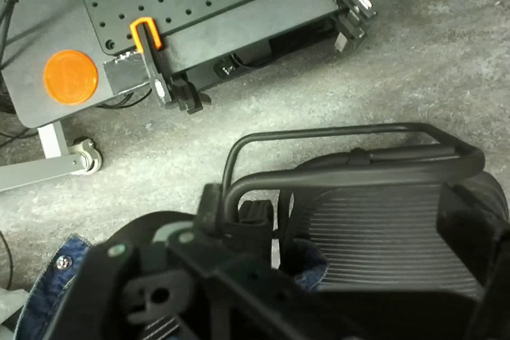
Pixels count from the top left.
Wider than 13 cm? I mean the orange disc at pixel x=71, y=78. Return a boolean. False
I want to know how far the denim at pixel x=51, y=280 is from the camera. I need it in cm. 50.6 cm.
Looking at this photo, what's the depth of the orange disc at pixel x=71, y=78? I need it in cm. 49.6 cm.
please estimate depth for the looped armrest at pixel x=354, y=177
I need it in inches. 21.4 in.
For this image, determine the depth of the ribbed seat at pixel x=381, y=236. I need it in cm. 80.3 cm.
